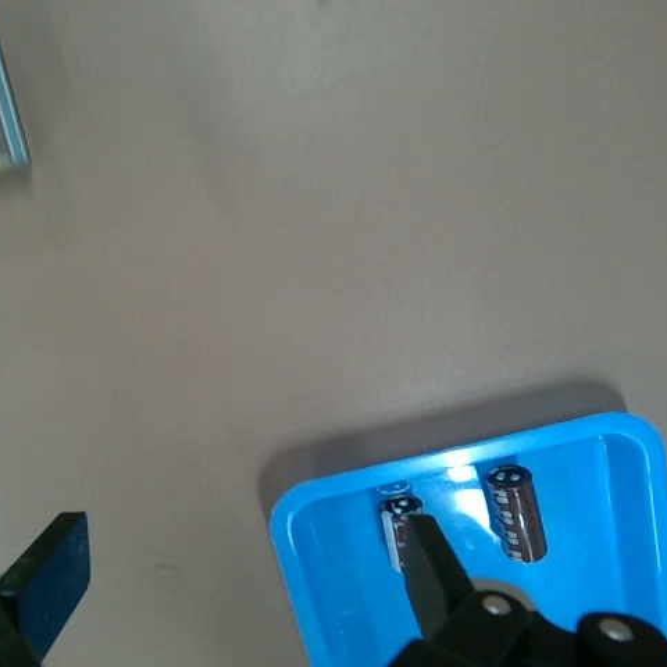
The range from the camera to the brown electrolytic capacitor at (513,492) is 36 cm.
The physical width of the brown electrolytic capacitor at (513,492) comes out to 3 cm.
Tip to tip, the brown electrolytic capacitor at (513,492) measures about 7 cm.
